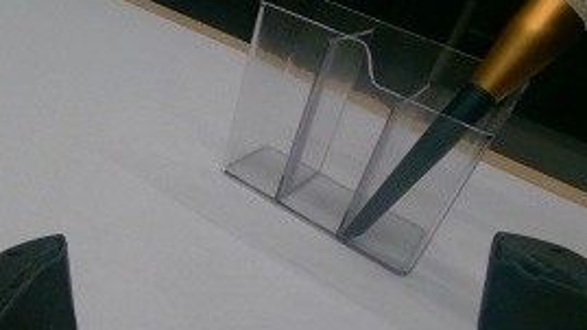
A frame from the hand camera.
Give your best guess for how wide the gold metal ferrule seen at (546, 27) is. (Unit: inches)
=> about 1.0 inches
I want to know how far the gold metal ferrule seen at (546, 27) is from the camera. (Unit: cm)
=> about 21.0 centimeters
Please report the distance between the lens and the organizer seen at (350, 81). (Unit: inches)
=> about 8.8 inches
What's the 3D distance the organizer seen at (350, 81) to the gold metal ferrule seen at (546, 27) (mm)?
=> about 88 millimeters
